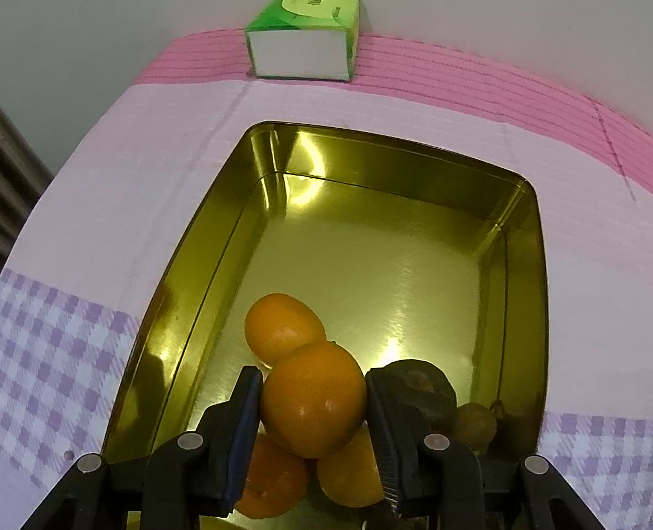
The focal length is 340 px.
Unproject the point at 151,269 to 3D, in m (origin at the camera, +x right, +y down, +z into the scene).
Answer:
(-0.111, 0.002, 0.198)

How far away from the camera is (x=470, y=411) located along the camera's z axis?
140 millimetres

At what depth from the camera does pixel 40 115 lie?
54.8 centimetres

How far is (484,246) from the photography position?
0.677 ft

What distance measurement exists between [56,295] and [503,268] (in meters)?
0.307

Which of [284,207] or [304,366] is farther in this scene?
[284,207]

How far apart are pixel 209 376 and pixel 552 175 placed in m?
0.301

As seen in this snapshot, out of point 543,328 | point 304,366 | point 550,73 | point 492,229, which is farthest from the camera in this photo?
point 550,73

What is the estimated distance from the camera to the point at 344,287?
0.192 metres

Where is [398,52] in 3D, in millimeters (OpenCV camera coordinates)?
(84, -243, 330)

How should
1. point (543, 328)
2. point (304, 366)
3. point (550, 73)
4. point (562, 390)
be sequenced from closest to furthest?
point (304, 366) → point (543, 328) → point (562, 390) → point (550, 73)

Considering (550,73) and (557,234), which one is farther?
(550,73)

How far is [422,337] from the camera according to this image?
0.585 feet

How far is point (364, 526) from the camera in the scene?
118mm

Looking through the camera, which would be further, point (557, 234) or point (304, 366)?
point (557, 234)

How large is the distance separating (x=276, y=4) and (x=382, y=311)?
31.7 centimetres

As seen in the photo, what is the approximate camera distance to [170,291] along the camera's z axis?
0.490ft

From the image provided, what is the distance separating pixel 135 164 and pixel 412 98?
0.822 feet

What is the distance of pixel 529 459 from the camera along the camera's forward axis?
0.063 m

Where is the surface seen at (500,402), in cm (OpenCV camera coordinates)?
(9.3, 7.1, 15.4)

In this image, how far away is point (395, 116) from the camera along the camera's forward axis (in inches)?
10.62

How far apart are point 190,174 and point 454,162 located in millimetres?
183

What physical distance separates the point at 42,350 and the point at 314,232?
0.206 metres
